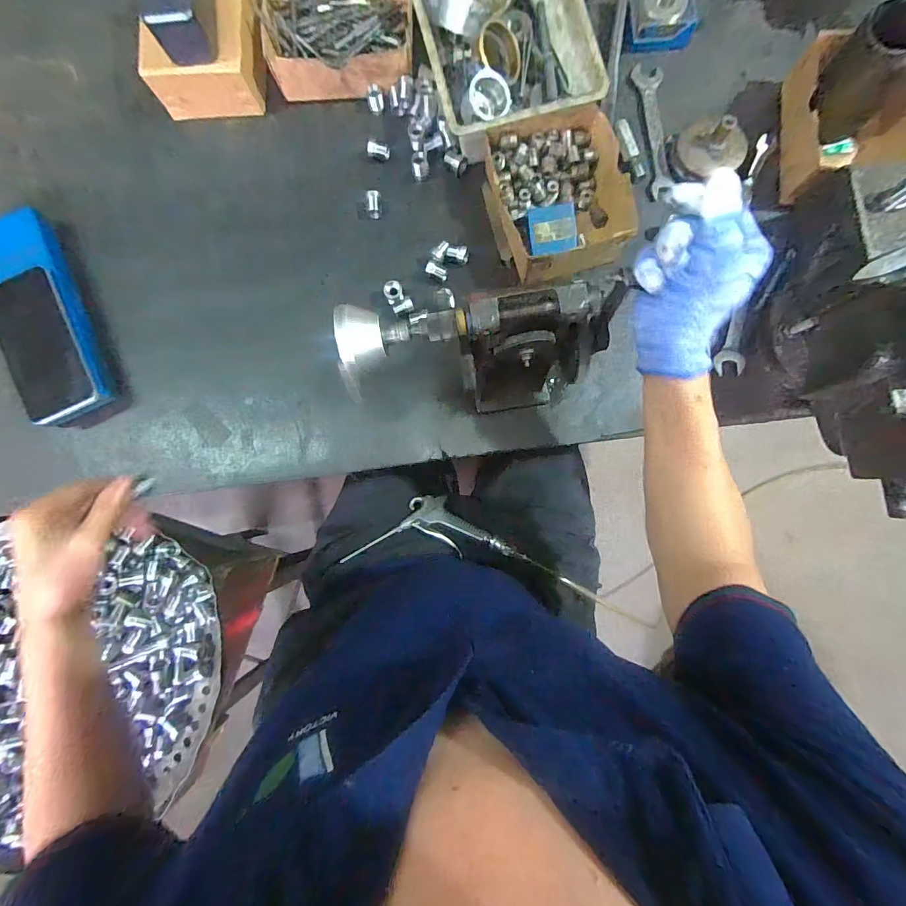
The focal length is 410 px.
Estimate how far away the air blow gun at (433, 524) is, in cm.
59.4
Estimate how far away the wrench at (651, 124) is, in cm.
49.7
